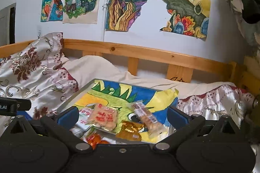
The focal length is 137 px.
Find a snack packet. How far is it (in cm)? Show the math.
Position in the image: (102, 117)
Opposite edges: (91, 112), (117, 121)
Span in the image = √((117 - 91)² + (121 - 112)²) = 28 px
True span ≈ 7.8 cm
Distance from the camera = focal length · true span / span in the image = 137 · 7.8 / 28 = 38.2 cm
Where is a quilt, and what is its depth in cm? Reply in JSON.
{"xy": [26, 72], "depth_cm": 48.6}
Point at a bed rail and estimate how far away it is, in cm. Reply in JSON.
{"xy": [139, 55], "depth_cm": 62.6}
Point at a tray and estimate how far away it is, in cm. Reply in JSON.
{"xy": [84, 92], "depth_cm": 54.4}
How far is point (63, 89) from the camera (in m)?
0.503
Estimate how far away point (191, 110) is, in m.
0.412
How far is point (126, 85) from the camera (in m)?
0.560
